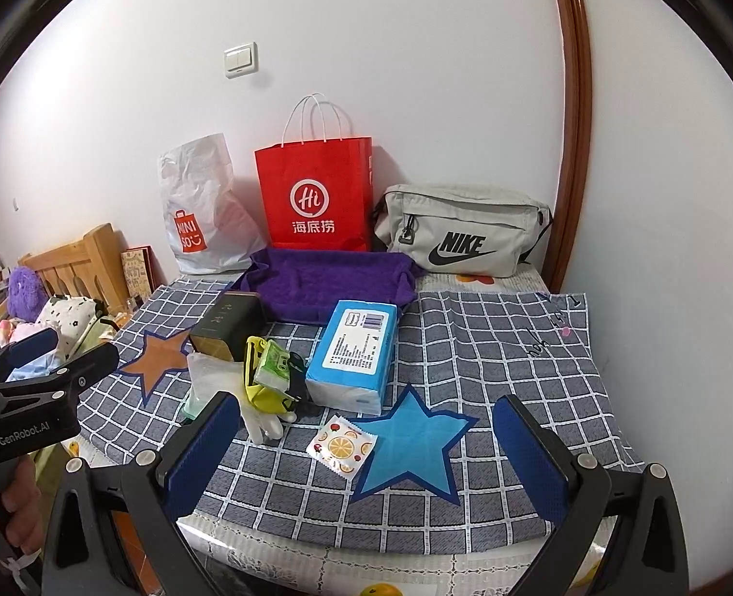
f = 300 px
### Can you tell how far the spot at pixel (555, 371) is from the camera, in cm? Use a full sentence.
The z-distance from the camera to the spot at pixel (555, 371) is 37.6 cm.

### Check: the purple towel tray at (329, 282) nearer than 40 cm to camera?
No

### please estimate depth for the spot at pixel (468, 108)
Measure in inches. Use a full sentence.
Measured from the camera, the spot at pixel (468, 108) is 21.7 in away.

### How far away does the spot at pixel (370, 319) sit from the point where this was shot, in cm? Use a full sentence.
The spot at pixel (370, 319) appears at a camera distance of 41.3 cm.

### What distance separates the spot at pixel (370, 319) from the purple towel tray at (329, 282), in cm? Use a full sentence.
The distance of the spot at pixel (370, 319) from the purple towel tray at (329, 282) is about 21.6 cm.

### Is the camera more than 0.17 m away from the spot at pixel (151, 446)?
Yes

